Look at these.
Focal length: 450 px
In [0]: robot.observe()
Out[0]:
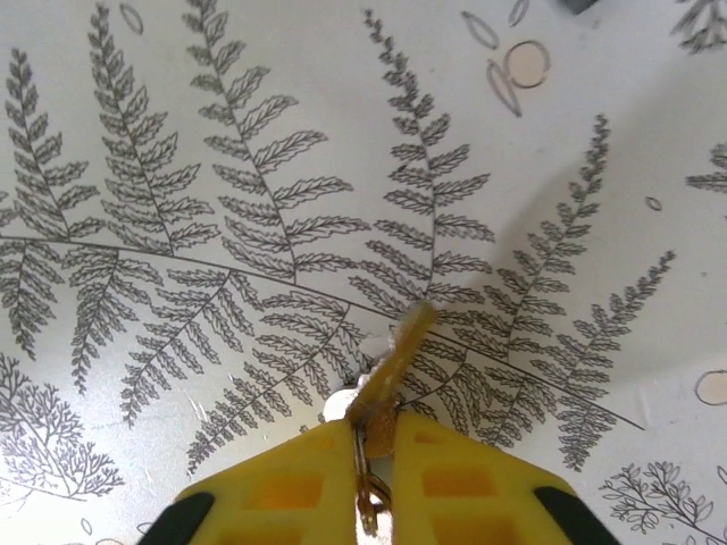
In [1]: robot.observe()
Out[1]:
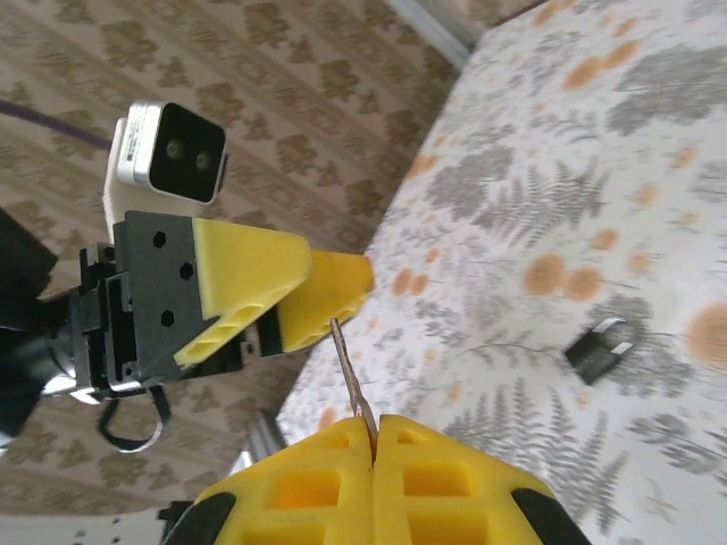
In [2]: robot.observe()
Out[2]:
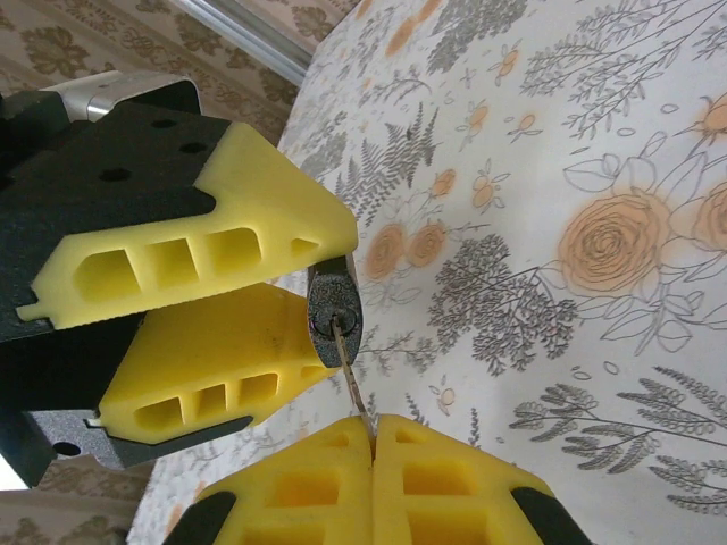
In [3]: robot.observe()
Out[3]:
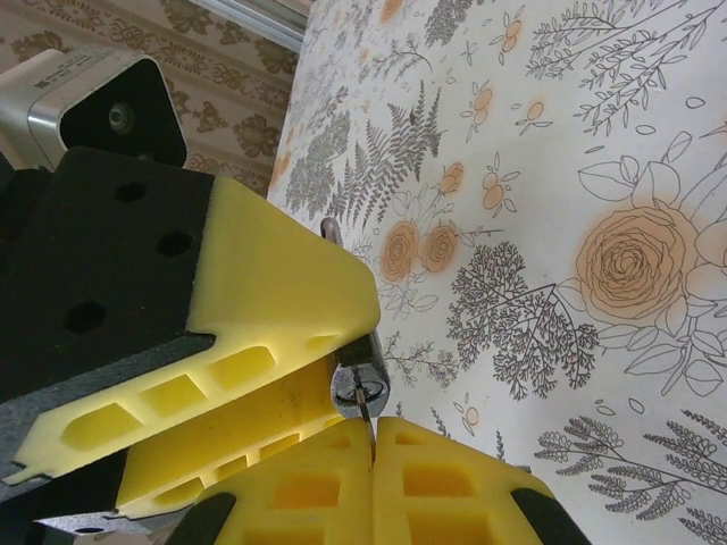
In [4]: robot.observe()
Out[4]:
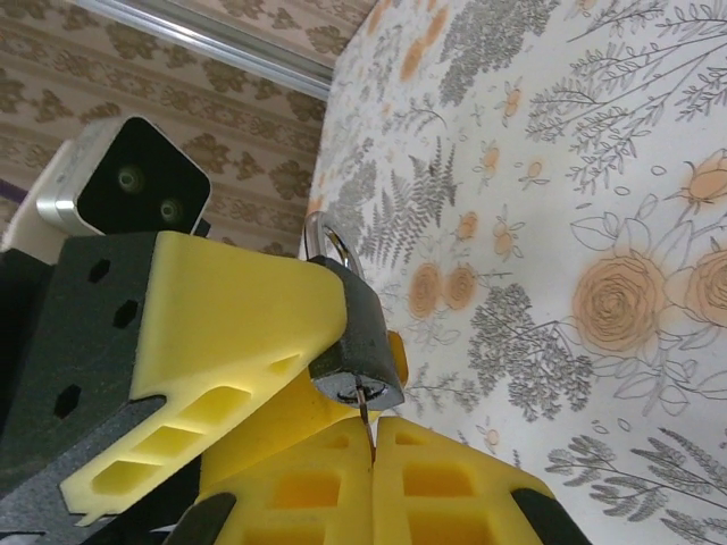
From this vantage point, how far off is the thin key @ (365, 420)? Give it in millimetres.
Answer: about 87 millimetres
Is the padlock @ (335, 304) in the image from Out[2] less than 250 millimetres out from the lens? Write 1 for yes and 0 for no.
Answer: 1
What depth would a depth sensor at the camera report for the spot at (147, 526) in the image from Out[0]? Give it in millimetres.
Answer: about 107 millimetres
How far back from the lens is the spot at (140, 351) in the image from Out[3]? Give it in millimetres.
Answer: about 61 millimetres
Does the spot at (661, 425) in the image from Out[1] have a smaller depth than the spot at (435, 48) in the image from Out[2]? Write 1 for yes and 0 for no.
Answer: 1
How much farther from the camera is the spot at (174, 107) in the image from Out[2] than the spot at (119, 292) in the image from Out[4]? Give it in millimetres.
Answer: 75 millimetres
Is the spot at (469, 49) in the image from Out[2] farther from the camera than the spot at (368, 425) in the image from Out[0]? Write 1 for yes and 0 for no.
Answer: 1
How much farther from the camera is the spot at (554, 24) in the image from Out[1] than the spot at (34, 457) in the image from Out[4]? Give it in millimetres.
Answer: 484 millimetres
